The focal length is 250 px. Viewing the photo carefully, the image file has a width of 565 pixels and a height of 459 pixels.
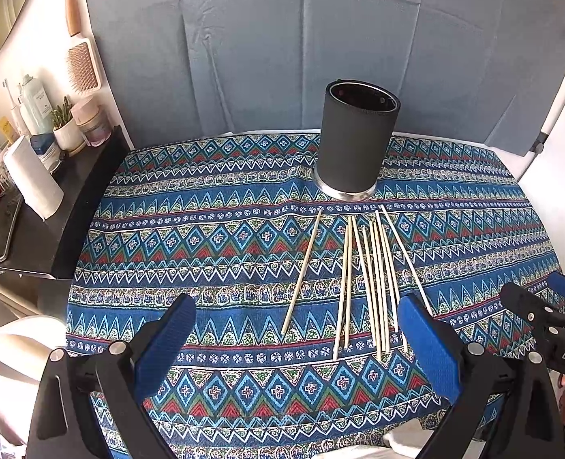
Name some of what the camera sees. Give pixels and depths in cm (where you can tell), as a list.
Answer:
- black cylindrical holder (357, 140): 31.1 cm
- grey cloth backdrop (317, 43): 33.8 cm
- black side shelf (33, 221)
- paper roll (33, 181)
- patterned blue tablecloth (215, 246): 35.0 cm

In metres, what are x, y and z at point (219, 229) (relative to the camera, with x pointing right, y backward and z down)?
(-0.094, -0.368, 0.000)

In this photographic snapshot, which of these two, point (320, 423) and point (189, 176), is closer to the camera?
point (320, 423)

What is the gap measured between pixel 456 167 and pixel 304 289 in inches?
17.94

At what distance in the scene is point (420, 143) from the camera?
49.4 centimetres

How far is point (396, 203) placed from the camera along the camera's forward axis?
396 mm

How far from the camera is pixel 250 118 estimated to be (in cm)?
47.2

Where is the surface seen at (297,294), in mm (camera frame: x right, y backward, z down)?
(18, -312, 83)

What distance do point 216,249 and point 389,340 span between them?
10.39 inches

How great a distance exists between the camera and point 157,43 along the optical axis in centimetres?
30.7

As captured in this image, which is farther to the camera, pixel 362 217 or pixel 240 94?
pixel 240 94

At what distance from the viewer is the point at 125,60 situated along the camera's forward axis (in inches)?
12.56

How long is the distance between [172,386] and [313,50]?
21.42 inches

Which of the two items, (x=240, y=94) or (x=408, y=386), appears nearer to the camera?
(x=408, y=386)

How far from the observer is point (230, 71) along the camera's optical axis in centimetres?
37.8

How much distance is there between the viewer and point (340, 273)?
1.076ft

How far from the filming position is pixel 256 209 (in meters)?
0.38

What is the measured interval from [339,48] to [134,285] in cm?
50.6
